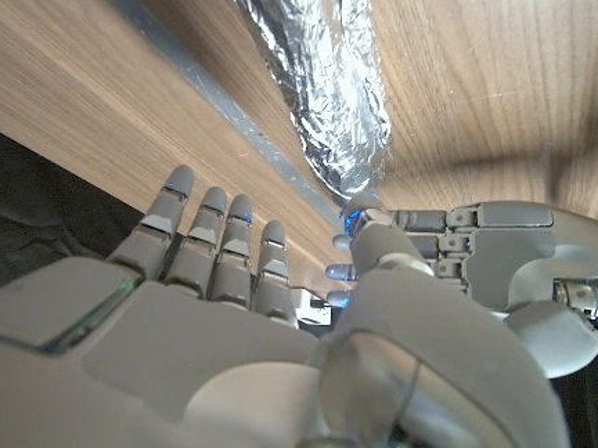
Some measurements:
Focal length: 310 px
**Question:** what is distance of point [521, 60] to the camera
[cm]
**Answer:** Close to 21.3 centimetres.

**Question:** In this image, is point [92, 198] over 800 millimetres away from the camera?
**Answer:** No

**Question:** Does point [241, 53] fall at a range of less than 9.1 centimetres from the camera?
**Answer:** No

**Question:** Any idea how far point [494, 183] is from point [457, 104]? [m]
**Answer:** Roughly 0.112 metres.

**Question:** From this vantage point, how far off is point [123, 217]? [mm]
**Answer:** I'd say 455 millimetres.

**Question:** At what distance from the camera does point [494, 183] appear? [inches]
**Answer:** The camera is 12.6 inches from point [494, 183].

